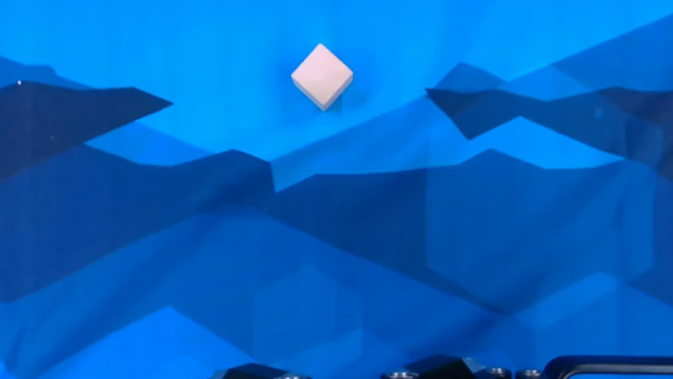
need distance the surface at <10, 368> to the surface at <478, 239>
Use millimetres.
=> 350 millimetres
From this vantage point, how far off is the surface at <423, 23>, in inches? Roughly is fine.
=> 18 inches
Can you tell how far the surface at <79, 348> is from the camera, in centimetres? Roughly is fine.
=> 45 centimetres
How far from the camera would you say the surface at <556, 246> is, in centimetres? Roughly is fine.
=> 44 centimetres
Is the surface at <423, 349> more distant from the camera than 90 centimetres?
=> no
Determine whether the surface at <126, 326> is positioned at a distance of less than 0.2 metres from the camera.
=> no
